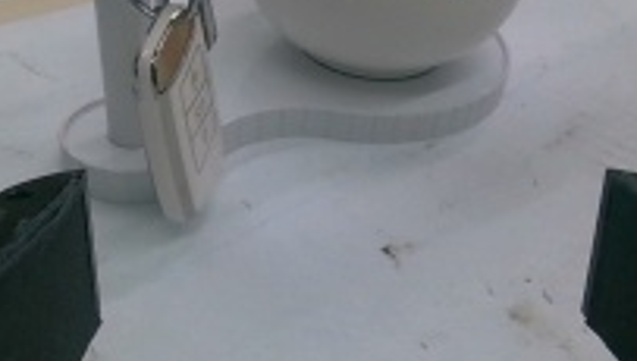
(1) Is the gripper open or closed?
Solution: The gripper is open.
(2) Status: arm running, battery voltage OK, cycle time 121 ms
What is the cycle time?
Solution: 121 ms
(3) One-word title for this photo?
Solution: Tabletop
(4) What is the distance between the camera and pixel (x=572, y=102)?
Solution: 36.3 centimeters or so.
(5) is the camera less than 9.6 centimeters away from the fob at (x=186, y=111)
Solution: No.
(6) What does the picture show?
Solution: A pale key fob hangs beside a post on a white stand that also holds a rounded white bowl, on a marked white surface between two dark gripper fingers.
(7) depth of pixel (x=136, y=174)
Solution: The camera is 25.9 centimeters from pixel (x=136, y=174).
